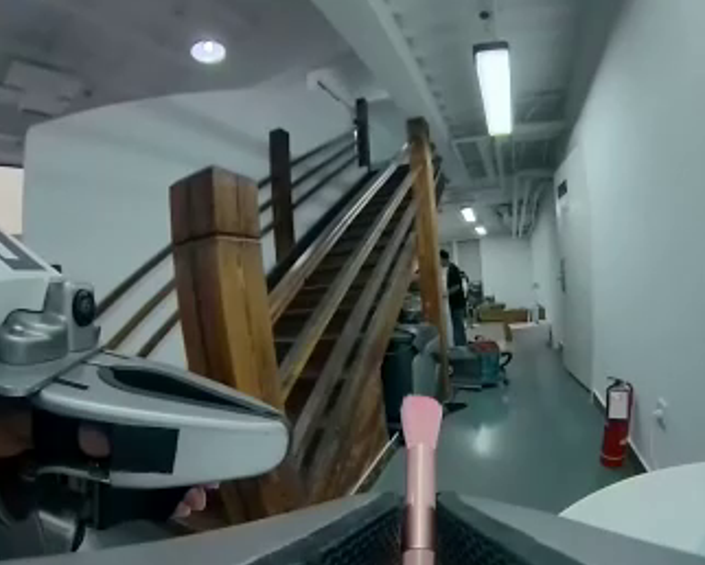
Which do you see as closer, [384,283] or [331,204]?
[384,283]

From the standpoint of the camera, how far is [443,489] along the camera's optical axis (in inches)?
56.33

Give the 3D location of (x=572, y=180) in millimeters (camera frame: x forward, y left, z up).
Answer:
(2458, -1850, 951)

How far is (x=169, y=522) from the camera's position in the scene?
144mm

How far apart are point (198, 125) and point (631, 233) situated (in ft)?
10.070

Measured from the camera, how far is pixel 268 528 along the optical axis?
2.79 inches

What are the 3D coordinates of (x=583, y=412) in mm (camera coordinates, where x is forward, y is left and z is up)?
(1919, -1669, -930)

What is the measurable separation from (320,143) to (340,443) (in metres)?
3.766

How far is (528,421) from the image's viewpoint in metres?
2.010

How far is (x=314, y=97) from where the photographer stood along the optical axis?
407.6cm

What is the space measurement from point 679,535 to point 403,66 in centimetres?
252.5

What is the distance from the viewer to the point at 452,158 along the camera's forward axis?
3.601m

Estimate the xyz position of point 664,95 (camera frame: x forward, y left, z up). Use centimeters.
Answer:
(80.8, -105.9, 73.7)

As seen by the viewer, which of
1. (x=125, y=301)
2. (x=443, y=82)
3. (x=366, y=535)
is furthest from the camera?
(x=443, y=82)

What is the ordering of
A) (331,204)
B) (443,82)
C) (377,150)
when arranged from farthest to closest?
(377,150) → (331,204) → (443,82)

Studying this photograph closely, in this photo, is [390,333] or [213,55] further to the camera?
[213,55]

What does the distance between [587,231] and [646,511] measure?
2511 mm

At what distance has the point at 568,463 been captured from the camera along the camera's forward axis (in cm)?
138.8

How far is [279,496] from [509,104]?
2.682m

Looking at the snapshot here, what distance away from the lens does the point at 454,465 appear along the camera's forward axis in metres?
1.642

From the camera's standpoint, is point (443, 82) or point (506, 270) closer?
point (443, 82)

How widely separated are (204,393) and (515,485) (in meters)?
1.735

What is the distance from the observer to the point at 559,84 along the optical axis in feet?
7.568
